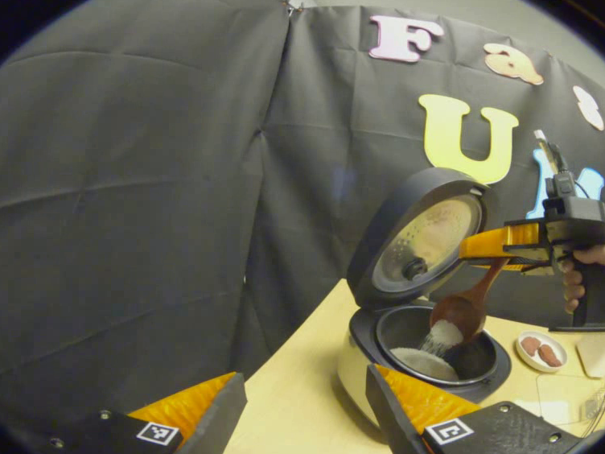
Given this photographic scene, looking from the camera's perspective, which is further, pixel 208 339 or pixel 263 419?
pixel 208 339

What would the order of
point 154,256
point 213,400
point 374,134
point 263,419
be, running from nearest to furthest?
point 213,400 → point 263,419 → point 154,256 → point 374,134

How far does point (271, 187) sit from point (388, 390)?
2.916ft

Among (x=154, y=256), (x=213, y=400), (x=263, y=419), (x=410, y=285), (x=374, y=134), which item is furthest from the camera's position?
(x=374, y=134)

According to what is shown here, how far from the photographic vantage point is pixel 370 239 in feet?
1.086

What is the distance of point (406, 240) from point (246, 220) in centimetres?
62.8

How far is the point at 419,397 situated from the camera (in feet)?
0.288

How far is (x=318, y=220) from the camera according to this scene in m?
0.926

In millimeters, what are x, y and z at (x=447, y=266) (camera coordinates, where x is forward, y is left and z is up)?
(440, -283, -80)

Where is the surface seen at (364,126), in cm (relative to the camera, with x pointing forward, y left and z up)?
(81.3, -21.1, 39.7)

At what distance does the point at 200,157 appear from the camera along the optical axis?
0.678 metres

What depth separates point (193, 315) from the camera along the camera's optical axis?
0.728m

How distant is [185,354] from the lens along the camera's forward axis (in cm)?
70.0

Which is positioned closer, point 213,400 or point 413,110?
point 213,400

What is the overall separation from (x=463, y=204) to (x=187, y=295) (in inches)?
29.70

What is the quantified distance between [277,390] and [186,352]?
19.41 inches

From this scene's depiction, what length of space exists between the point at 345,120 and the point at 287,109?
0.737 ft

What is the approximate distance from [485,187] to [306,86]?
78.3 cm

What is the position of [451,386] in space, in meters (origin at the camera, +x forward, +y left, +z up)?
(0.230, -0.196, -0.229)

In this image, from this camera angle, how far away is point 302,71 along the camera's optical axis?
2.662 feet

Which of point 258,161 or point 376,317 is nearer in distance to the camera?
point 376,317

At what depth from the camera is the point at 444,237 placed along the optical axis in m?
0.398

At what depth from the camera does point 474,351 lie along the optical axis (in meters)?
0.343
